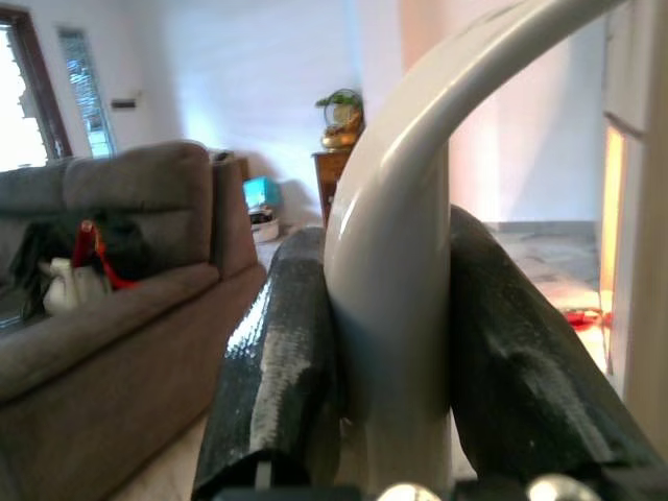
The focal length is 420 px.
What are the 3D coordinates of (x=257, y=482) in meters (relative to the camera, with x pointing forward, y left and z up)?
(0.087, 0.016, -0.050)

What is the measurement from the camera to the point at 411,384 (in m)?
0.07

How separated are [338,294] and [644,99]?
105.7 centimetres

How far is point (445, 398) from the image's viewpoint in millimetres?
74

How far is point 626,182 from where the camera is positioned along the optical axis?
1.03 meters

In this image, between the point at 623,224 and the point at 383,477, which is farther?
the point at 623,224

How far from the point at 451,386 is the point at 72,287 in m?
1.35

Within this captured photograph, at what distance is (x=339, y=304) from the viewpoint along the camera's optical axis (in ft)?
0.22

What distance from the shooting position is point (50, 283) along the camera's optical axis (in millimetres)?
1260

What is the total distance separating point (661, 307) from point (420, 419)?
106.0cm

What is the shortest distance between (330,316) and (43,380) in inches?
40.65

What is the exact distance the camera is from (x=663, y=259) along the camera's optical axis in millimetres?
864

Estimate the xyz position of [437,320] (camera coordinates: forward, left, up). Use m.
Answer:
(0.067, -0.017, -0.012)

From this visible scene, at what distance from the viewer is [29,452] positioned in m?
0.86

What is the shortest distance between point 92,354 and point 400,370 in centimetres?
106.8

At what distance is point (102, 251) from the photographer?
3.632 ft

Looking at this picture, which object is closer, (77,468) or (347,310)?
(347,310)

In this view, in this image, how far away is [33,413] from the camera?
858 millimetres

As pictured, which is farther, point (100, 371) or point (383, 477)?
point (100, 371)

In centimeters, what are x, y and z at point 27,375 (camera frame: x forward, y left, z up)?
(84.1, 61.0, -26.4)

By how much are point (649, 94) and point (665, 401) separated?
659mm
